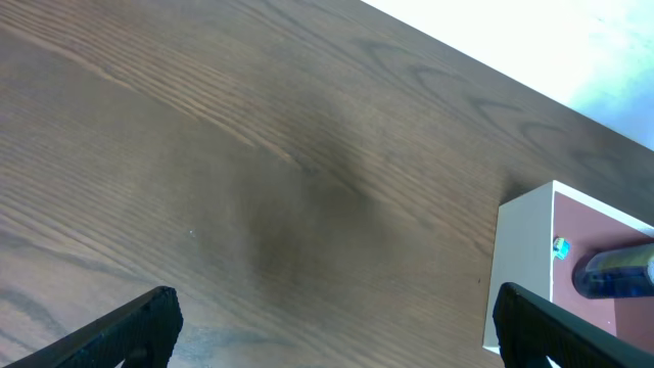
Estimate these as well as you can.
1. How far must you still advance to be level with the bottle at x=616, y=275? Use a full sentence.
The forward distance from the fingertips along the tool axis to the bottle at x=616, y=275 is 0.22 meters.
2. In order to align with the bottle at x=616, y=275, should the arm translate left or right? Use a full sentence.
To line up with the bottle at x=616, y=275, the gripper must shift right.
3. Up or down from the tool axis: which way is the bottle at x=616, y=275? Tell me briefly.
The gripper should go down.
